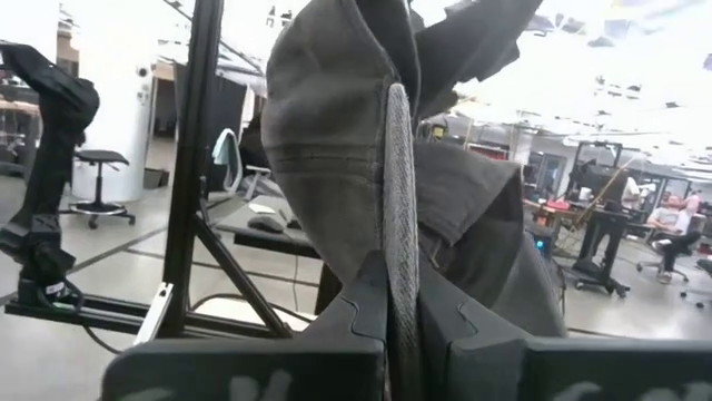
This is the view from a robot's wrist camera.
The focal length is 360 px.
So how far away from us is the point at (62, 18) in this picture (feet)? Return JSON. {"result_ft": 11.8}
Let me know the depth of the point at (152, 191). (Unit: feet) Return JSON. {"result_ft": 15.9}
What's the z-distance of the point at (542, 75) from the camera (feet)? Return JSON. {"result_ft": 14.4}
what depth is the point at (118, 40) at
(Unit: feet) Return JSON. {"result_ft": 11.6}
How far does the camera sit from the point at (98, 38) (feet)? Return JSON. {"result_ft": 11.4}
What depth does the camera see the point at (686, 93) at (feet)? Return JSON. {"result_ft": 13.3}
